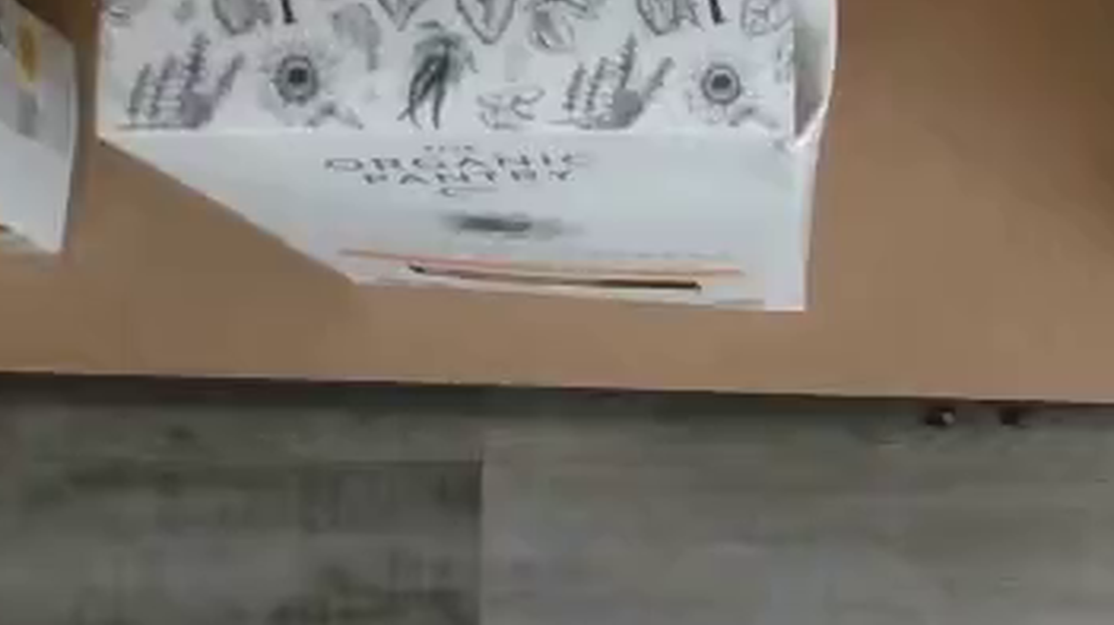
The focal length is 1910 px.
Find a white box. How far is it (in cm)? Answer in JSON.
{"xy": [468, 36], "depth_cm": 31.4}
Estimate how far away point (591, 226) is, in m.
0.382
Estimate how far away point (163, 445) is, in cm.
57.9
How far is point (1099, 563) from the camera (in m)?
0.546
